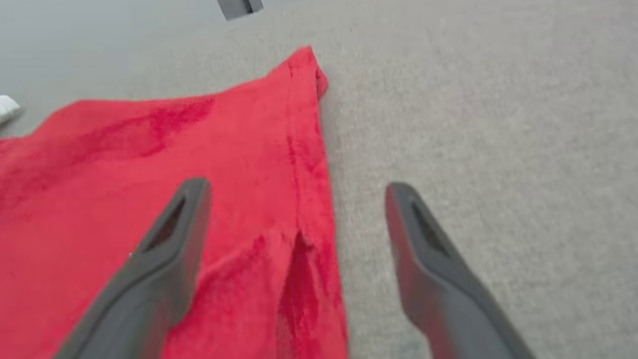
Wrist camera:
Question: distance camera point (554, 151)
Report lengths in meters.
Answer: 0.188 m

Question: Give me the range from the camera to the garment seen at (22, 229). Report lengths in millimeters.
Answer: 239 mm

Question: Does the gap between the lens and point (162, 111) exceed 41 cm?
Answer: No

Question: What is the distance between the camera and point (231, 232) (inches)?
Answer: 7.6 in

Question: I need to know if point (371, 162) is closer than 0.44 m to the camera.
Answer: Yes

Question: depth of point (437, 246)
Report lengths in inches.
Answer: 3.5 in

